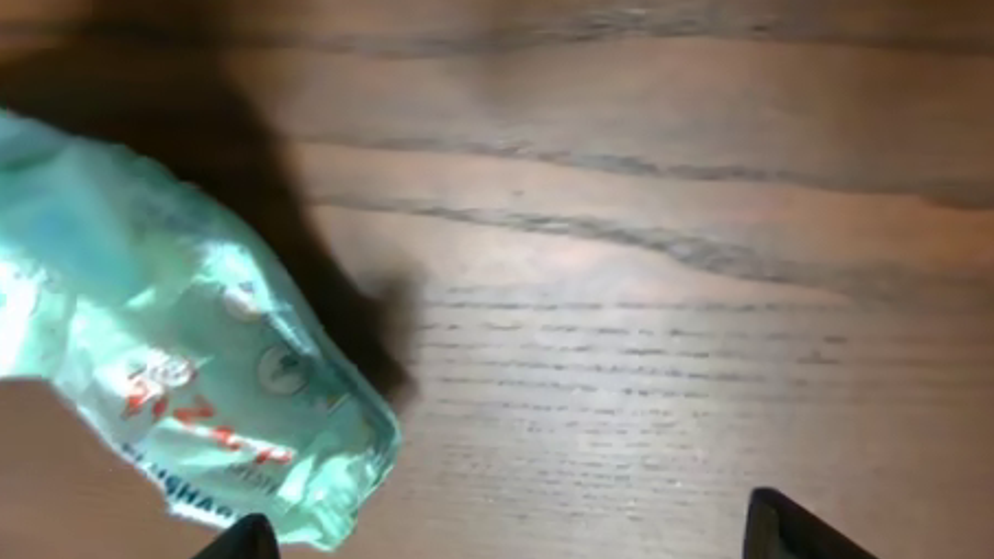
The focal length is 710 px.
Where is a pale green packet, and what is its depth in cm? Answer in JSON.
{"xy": [139, 305], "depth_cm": 13.0}
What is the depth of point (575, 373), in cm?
16.0
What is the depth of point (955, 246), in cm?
12.6
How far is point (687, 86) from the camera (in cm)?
11.9
